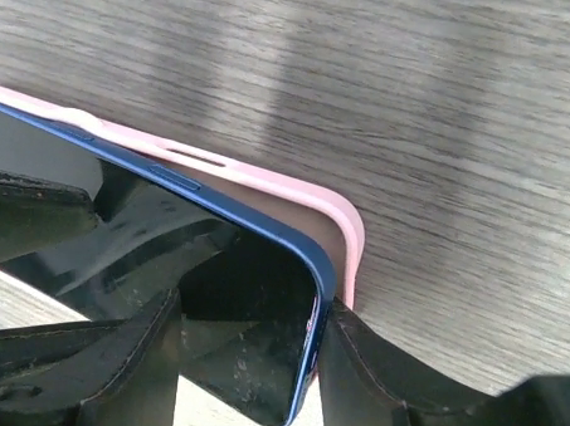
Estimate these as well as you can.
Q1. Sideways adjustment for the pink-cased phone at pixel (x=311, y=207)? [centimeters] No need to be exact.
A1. 2 centimeters to the right, roughly.

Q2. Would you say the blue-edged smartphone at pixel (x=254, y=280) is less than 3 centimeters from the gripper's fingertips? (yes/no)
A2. Yes

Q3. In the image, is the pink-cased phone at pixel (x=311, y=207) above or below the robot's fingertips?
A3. The pink-cased phone at pixel (x=311, y=207) appears above the robot's fingertips in the image.

